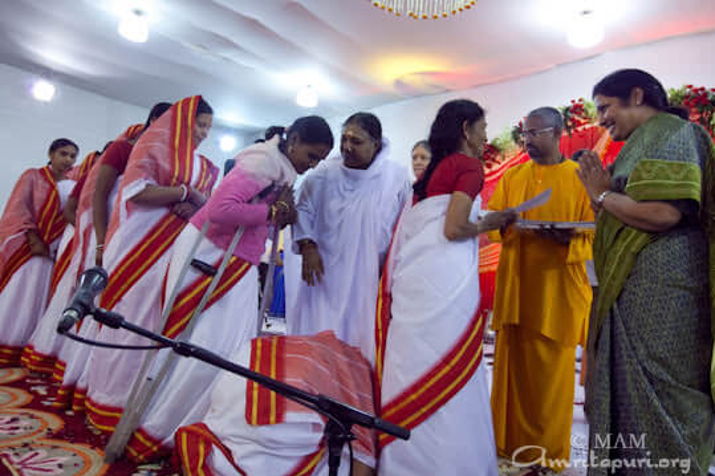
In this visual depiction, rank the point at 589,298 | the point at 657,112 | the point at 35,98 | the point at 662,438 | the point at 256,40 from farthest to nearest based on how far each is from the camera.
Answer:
the point at 35,98
the point at 256,40
the point at 589,298
the point at 657,112
the point at 662,438

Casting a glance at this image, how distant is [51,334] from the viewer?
2.93 metres

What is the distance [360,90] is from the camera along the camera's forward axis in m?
7.17

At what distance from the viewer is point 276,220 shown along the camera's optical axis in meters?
2.03

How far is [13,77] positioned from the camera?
7753 millimetres

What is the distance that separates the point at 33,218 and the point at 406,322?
3.07 meters

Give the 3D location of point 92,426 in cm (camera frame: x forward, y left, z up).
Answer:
(207, 118, -84)

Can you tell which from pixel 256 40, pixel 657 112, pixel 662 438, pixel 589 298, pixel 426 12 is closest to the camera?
pixel 662 438

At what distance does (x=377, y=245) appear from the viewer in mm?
2243

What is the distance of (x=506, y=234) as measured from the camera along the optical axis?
7.80 ft

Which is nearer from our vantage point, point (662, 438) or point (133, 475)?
point (662, 438)

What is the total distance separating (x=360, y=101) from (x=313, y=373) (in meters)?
6.69

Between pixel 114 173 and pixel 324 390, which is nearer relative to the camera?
pixel 324 390

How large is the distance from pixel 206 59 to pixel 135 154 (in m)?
4.94

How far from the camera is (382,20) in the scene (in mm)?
5028

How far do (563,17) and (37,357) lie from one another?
5.35 metres

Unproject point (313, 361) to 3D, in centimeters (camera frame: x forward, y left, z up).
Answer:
(156, 15, -41)

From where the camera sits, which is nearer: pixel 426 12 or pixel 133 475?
pixel 133 475

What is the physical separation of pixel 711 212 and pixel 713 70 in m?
4.38

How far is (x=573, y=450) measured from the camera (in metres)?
2.35

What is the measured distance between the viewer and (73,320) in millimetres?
717

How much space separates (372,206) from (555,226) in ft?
2.71

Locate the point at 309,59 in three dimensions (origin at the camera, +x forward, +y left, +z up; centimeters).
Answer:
(618, 64, 239)
